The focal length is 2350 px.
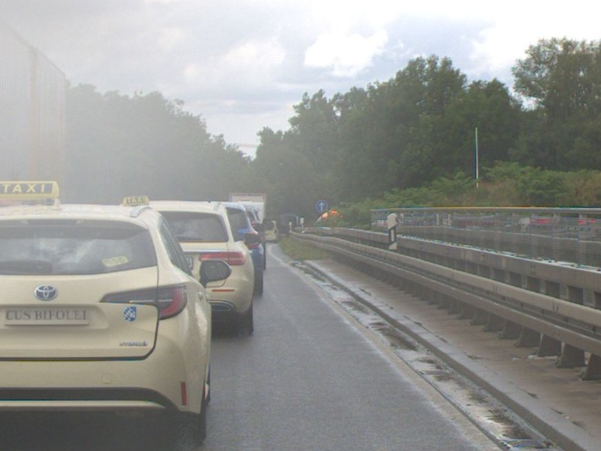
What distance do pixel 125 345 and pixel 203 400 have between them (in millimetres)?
591

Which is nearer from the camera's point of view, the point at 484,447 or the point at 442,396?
the point at 484,447

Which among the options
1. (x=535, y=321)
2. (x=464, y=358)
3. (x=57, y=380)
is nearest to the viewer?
(x=57, y=380)

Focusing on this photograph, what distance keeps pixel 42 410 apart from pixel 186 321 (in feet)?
3.06

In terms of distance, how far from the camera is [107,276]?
12.9 meters

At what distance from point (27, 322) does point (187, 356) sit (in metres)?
0.90

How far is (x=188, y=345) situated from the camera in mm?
12899

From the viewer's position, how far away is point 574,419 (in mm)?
14962

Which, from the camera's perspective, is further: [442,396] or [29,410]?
[442,396]

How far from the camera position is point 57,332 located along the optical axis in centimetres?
1289

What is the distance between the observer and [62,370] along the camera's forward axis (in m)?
12.8

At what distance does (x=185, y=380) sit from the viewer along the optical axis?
12.9m

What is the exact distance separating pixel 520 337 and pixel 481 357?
2647 mm

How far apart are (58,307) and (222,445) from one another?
1.43 meters

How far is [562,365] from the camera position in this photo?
19.2 m

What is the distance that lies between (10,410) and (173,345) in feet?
3.13

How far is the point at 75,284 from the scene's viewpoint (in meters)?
12.8

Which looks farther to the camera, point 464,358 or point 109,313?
point 464,358

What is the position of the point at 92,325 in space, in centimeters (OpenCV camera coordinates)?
(-115, 54, 1290)

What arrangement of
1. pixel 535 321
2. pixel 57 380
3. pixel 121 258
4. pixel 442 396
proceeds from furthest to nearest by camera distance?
1. pixel 535 321
2. pixel 442 396
3. pixel 121 258
4. pixel 57 380

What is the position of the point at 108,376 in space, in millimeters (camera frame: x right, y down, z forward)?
(-1045, 821, 12797)

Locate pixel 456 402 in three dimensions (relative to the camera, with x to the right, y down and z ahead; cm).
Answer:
(113, 127, 1702)

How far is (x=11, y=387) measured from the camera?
12.7 metres
